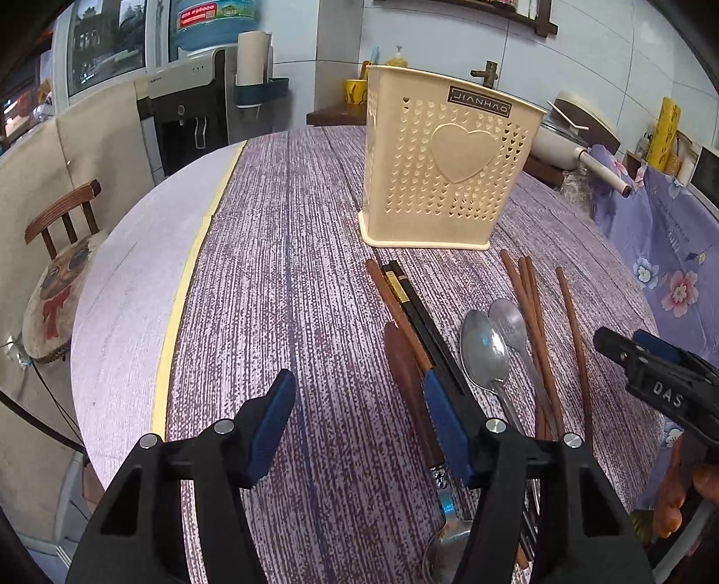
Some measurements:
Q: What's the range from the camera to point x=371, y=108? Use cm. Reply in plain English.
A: As far as I can tell, point x=371, y=108 is 17.5 centimeters from the camera.
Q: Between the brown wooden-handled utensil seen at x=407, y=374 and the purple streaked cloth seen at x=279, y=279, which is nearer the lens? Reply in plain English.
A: Looking at the purple streaked cloth seen at x=279, y=279 and the brown wooden-handled utensil seen at x=407, y=374, the camera sits closer to the brown wooden-handled utensil.
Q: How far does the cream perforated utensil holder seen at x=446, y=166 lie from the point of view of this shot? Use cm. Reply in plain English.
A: Along the camera's viewing axis, the cream perforated utensil holder seen at x=446, y=166 is 18.6 centimeters out.
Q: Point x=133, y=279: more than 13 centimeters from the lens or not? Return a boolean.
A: true
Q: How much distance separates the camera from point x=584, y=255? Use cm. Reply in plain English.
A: The distance between the lens and point x=584, y=255 is 28.1 centimeters.
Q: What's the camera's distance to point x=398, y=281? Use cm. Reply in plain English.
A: Measured from the camera, point x=398, y=281 is 20.5 centimeters away.
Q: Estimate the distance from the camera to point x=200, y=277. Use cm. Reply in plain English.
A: Point x=200, y=277 lies at roughly 20.0 centimeters from the camera.
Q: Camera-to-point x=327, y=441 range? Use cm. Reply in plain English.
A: Point x=327, y=441 is at a depth of 12.7 centimeters.
